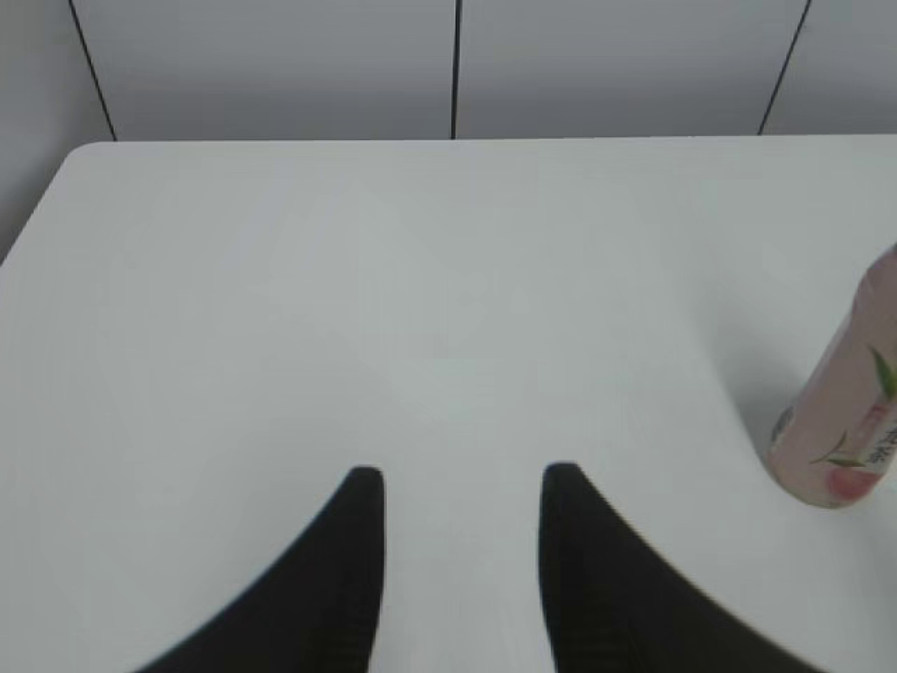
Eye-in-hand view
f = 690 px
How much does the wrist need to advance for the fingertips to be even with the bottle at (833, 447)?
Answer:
Around 235 mm.
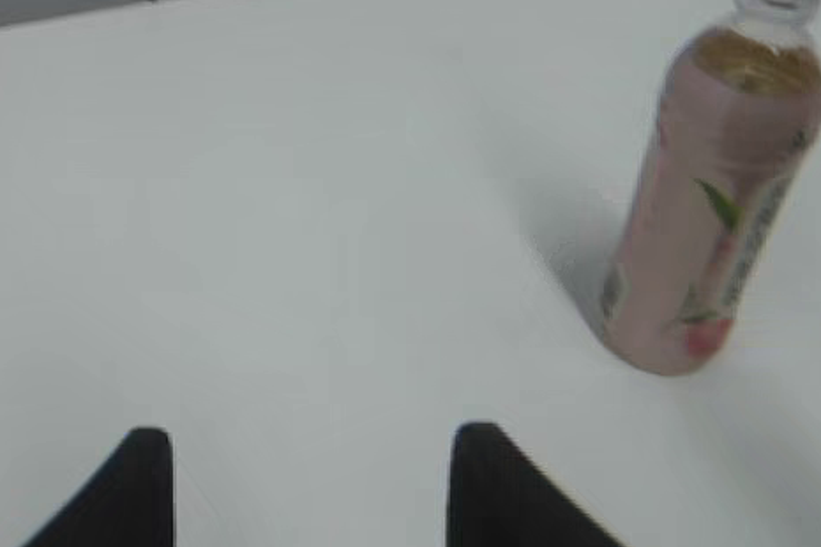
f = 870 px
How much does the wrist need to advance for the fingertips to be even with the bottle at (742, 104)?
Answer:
Around 229 mm.
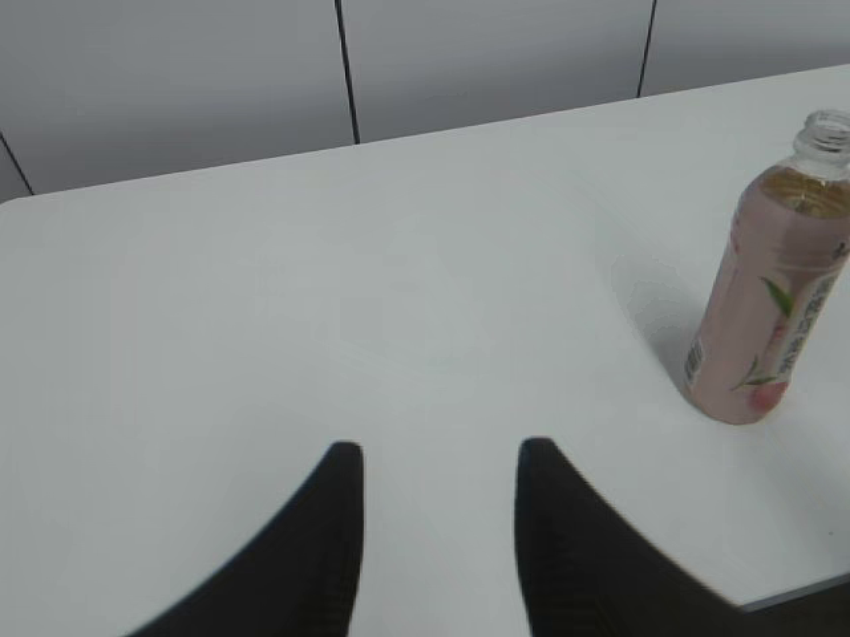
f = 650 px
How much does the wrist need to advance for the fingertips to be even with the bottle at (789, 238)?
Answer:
Around 227 mm.
